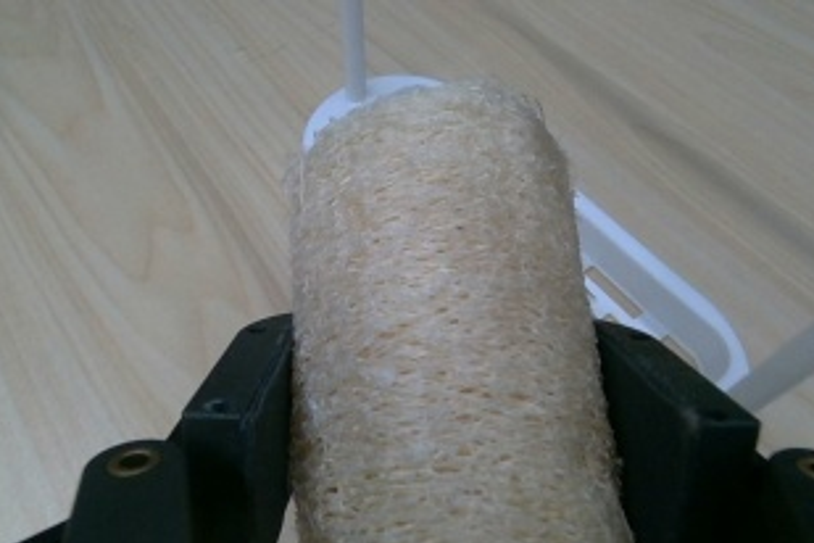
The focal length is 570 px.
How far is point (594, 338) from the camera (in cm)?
8.8
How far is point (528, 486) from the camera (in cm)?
6.7
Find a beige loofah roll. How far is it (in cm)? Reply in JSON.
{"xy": [464, 533], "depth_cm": 6.5}
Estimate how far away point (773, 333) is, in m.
0.177
